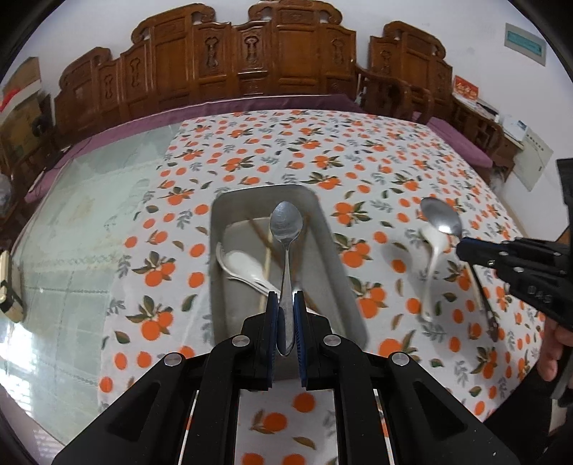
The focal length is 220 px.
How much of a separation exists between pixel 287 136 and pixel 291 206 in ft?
1.15

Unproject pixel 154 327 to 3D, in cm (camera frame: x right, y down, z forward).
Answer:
(-14.7, 9.5, 20.2)

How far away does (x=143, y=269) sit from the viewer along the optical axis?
24.6 cm

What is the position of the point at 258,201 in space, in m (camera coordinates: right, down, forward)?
(-0.035, -0.053, 0.276)

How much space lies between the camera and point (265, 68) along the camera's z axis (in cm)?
92.0

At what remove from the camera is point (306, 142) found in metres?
0.44

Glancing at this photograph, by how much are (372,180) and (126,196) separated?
47.1cm

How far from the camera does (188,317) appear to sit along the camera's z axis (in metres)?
0.21

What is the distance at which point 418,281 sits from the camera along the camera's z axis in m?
0.25

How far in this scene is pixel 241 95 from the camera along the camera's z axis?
1003mm

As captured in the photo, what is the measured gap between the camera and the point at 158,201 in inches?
12.54

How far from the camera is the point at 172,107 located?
0.97m

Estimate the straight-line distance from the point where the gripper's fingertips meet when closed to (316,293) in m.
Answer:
0.11

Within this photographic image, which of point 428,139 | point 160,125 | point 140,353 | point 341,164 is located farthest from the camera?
point 160,125

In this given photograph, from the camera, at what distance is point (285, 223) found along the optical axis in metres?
0.17

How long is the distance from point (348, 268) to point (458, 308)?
171mm

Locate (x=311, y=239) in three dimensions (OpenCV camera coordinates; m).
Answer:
(0.033, -0.005, 0.279)

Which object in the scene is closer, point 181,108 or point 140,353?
point 140,353

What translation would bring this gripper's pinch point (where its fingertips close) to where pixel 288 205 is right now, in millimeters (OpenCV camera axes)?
(2, -66, 49)

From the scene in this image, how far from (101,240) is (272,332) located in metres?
0.37

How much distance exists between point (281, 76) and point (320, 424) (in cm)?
136.1

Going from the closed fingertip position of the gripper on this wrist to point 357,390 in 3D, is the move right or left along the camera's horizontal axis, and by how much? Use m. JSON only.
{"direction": "right", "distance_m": 0.022}

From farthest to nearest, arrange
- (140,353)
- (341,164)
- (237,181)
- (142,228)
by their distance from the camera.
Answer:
1. (341,164)
2. (237,181)
3. (142,228)
4. (140,353)

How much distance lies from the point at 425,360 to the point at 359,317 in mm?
116

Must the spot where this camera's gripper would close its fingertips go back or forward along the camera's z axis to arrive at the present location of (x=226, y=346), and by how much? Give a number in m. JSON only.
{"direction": "back", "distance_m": 0.055}

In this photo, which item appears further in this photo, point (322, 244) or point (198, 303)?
point (322, 244)

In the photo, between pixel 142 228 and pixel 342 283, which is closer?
pixel 342 283
